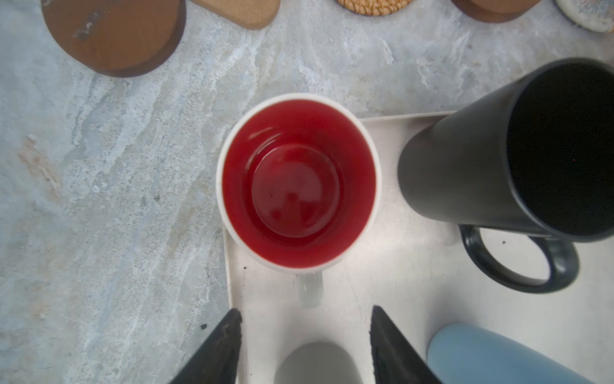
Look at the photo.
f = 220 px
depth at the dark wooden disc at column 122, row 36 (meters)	0.175
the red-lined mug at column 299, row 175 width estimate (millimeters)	82
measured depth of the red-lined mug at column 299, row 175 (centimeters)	18.7
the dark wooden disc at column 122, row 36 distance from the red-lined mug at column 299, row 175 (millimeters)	178
